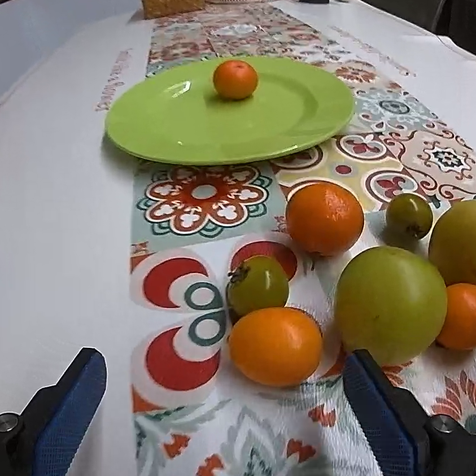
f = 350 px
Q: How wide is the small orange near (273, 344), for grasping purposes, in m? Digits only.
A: 0.036
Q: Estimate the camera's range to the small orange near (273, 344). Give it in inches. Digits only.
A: 5.0
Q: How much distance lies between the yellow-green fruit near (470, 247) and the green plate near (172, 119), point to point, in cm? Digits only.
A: 25.4
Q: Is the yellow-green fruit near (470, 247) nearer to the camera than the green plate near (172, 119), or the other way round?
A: yellow-green fruit
